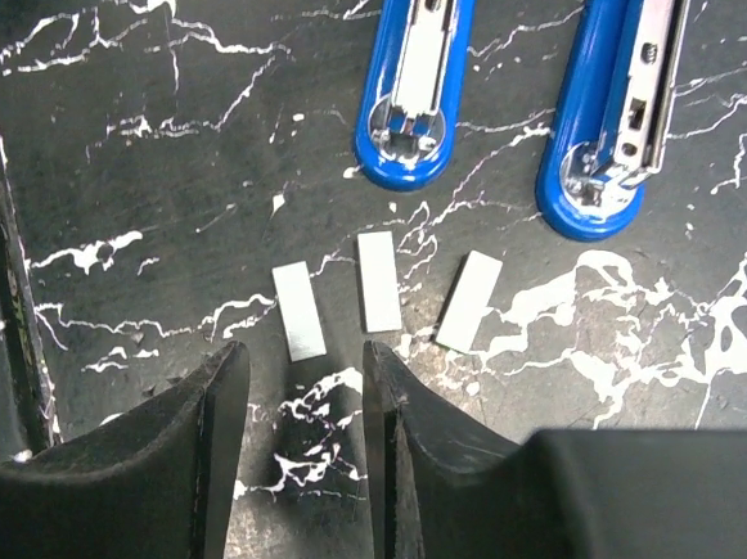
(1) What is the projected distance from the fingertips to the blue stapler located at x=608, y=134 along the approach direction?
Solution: 7.6 centimeters.
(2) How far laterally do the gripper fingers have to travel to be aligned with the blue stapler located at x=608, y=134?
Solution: 10.3 centimeters to the right.
